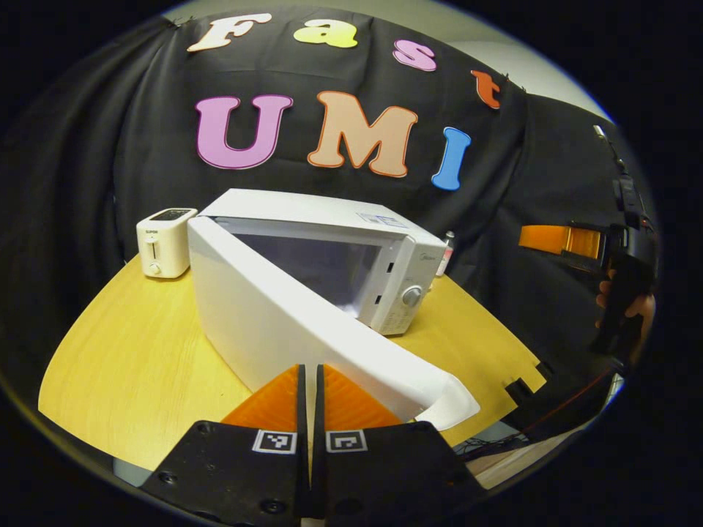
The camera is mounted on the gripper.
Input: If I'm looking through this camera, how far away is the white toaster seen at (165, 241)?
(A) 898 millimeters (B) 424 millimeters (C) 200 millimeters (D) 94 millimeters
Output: (B) 424 millimeters
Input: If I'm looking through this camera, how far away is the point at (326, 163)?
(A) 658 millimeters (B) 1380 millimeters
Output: (A) 658 millimeters
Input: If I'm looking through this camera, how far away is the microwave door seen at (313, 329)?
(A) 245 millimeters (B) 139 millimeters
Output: (B) 139 millimeters
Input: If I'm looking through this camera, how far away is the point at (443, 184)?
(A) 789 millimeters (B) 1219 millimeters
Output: (A) 789 millimeters
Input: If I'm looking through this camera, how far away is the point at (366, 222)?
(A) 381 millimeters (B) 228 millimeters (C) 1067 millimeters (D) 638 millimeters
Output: (A) 381 millimeters
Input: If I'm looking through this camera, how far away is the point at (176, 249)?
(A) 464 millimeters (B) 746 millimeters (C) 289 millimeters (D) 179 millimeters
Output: (A) 464 millimeters
